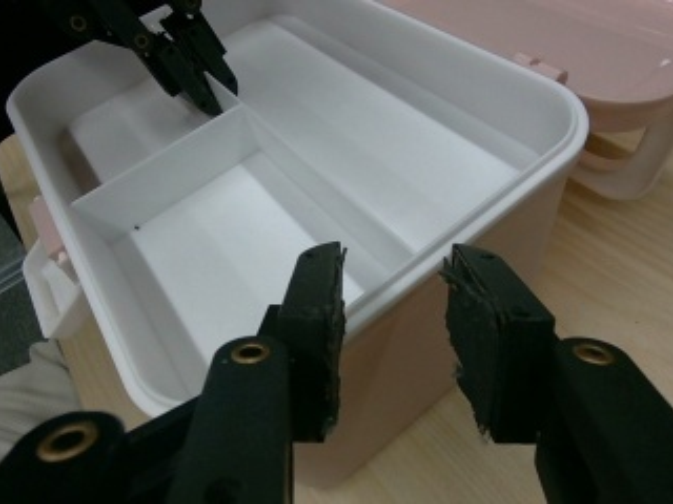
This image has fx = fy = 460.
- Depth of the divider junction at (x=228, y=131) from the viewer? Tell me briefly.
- 19.0 centimeters or so.
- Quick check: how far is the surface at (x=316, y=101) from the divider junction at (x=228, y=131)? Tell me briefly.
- Close to 4.7 centimeters.
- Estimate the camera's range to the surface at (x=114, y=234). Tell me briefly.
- Maybe 18.8 centimeters.
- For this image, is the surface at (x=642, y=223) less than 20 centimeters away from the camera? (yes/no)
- No
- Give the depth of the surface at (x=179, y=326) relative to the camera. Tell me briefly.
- Maybe 16.4 centimeters.
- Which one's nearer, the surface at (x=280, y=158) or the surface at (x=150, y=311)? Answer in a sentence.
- That would be the surface at (x=150, y=311).
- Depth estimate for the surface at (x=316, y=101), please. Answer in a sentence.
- The surface at (x=316, y=101) sits about 21.5 centimeters away.
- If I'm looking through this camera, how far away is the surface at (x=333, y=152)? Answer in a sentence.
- It's roughly 19.3 centimeters from the lens.
